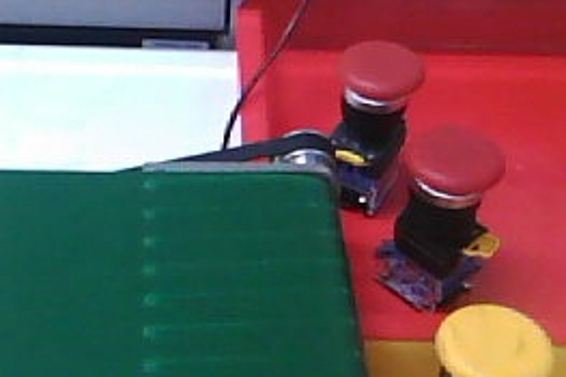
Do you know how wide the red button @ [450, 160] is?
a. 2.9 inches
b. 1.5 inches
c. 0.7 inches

b. 1.5 inches

